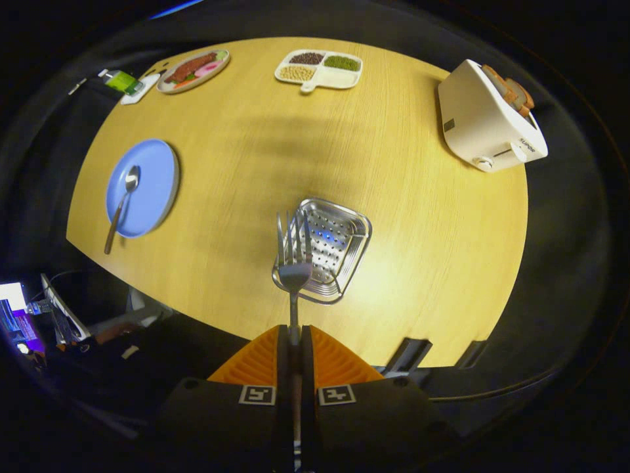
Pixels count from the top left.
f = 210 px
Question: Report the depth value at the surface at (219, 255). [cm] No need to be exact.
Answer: The surface at (219, 255) sits about 31 cm away.

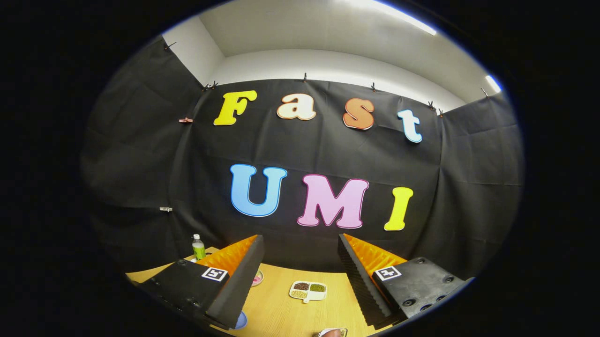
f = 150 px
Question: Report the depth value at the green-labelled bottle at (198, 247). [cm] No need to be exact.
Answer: The green-labelled bottle at (198, 247) sits about 52 cm away.

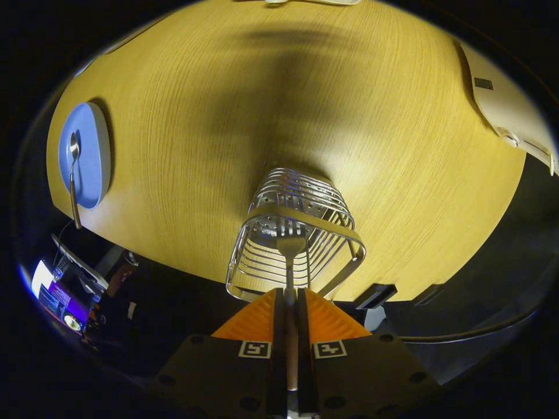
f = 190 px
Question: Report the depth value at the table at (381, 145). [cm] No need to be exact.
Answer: The table at (381, 145) sits about 15 cm away.

